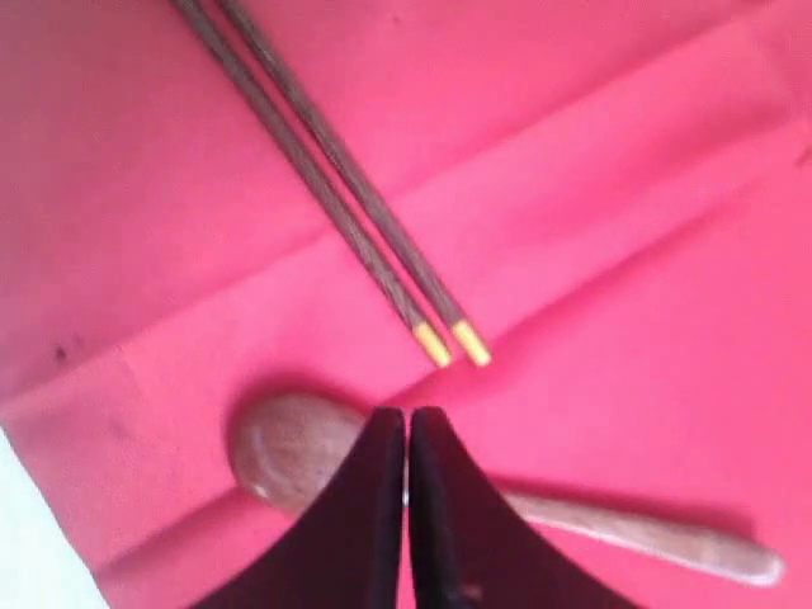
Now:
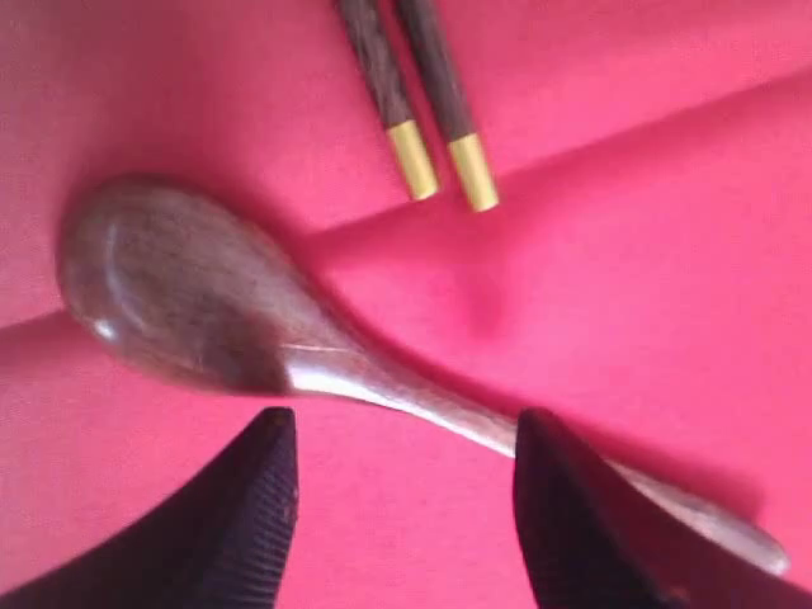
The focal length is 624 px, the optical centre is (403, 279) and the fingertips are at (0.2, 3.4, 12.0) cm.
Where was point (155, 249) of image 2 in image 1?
[287, 433]
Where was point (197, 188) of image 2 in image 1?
[304, 391]
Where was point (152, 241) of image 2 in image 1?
[285, 429]
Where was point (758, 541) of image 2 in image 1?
[752, 551]
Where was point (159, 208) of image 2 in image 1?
[285, 409]
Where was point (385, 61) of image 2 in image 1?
[402, 294]
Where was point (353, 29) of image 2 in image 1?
[380, 283]
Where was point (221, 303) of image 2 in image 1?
[333, 457]
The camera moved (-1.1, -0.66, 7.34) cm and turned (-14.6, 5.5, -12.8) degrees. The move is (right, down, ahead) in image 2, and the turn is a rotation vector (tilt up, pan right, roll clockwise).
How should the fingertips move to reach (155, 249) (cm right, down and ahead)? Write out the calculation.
Match in image 1: (287, 433)
Lens distortion: small
Corrected for the turn = (287, 433) rotated by (14.6, -5.5, 12.8) degrees = (214, 238)
Parallax in x = 214 - 155 = 59 px
Pixels from centre = 214 - 403 = -189 px
Depth = (focal length × move right - pixels from centre × move ahead) / parallax = (624 × (-1.1) - (-189) × 7.34) / 59 = (-686.4 - (-1387.26)) / 59 = 700.86 / 59 = 11.9 cm
Right of the camera = (x - centre x) × depth / focal length = (155 - 403) × 11.9 / 624 = -4.7 cm
Down from the camera = (y - centre y) × depth / focal length = (249 - 279) × 11.9 / 624 = -0.6 cm
From the fingertips = (right, down, depth) - fingertips = (-4.7, -0.6, 11.9) - (0.2, 3.4, 12.0) = (-4.9, -4.0, -0.1) cm
Would closing now pinch that exact spot? no
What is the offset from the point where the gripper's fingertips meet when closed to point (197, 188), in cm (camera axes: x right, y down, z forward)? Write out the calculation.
Match in image 1: (304, 391)
Lens distortion: small
Corrected for the turn = (304, 391) rotated by (14.6, -5.5, 12.8) degrees = (238, 201)
Parallax in x = 238 - 197 = 41 px
Pixels from centre = 238 - 403 = -165 px
Depth = (focal length × move right - pixels from centre × move ahead) / parallax = (624 × (-1.1) - (-165) × 7.34) / 41 = (-686.4 - (-1211.1)) / 41 = 524.7 / 41 = 12.8 cm
Right of the camera = (x - centre x) × depth / focal length = (197 - 403) × 12.8 / 624 = -4.2 cm
Down from the camera = (y - centre y) × depth / focal length = (188 - 279) × 12.8 / 624 = -1.9 cm
From the fingertips = (right, down, depth) - fingertips = (-4.2, -1.9, 12.8) - (0.2, 3.4, 12.0) = (-4.4, -5.3, 0.8) cm
Would closing now pinch that exact spot? no
